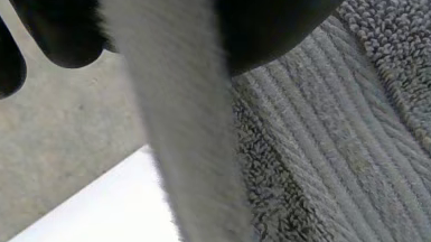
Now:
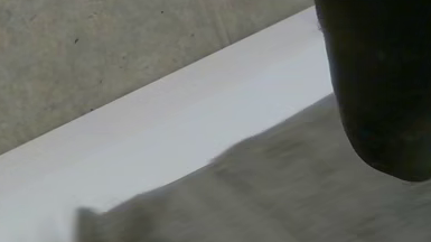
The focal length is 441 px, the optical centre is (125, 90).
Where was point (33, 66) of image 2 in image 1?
[44, 139]
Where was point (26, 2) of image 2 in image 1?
[30, 79]
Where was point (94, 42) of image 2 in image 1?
[98, 106]
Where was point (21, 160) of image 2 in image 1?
[49, 234]
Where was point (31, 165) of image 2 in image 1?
[63, 237]
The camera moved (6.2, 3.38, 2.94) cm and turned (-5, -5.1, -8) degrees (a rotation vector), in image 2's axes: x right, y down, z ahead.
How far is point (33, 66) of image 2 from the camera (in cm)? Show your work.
Match in image 1: (44, 139)
Lens distortion: small
Corrected for the turn = (44, 139) rotated by (5, 5.1, 8) degrees = (81, 91)
Parallax in x = 81 − 33 = 48 px
Pixels from centre = 81 − 125 = -44 px
Depth = (focal length × move right − pixels from centre × move ahead) / parallax = (441 × 6.2 − (-44) × 2.94) / 48 = (2734.2 − (-129.36)) / 48 = 2863.56 / 48 = 59.7 cm
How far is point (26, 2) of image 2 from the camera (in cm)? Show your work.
Match in image 1: (30, 79)
Lens distortion: small
Corrected for the turn = (30, 79) rotated by (5, 5.1, 8) degrees = (75, 31)
Parallax in x = 75 − 26 = 49 px
Pixels from centre = 75 − 125 = -50 px
Depth = (focal length × move right − pixels from centre × move ahead) / parallax = (441 × 6.2 − (-50) × 2.94) / 49 = (2734.2 − (-147)) / 49 = 2881.2 / 49 = 58.8 cm
